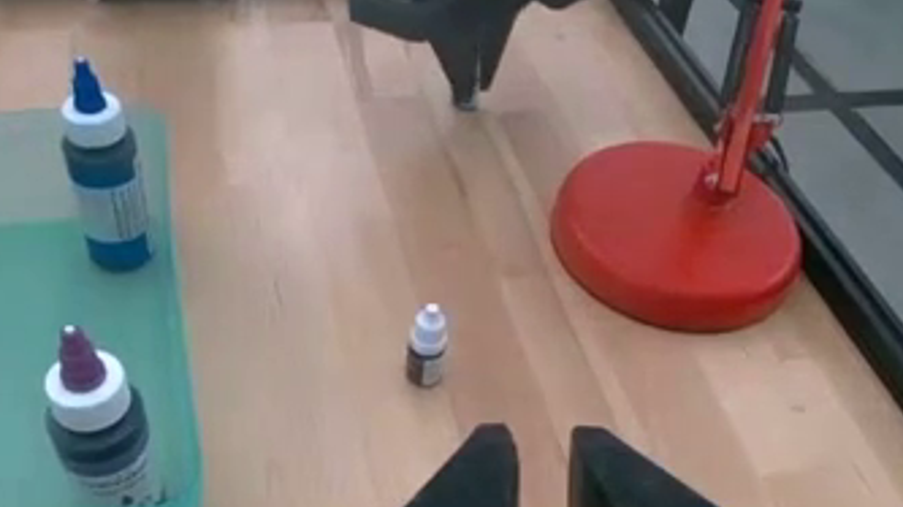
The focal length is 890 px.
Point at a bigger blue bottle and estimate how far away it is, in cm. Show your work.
Location: (98, 147)
Opposite edges: (68, 173), (137, 156)
Size in the image = sqrt((137 - 68)^2 + (173 - 156)^2) = 71 px
Real size: about 3.3 cm
Depth = focal length * real size / size in the image = 890 * 3.3 / 71 = 41.4 cm
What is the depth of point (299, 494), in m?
0.396
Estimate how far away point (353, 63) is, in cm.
64.1
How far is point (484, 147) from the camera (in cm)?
58.9
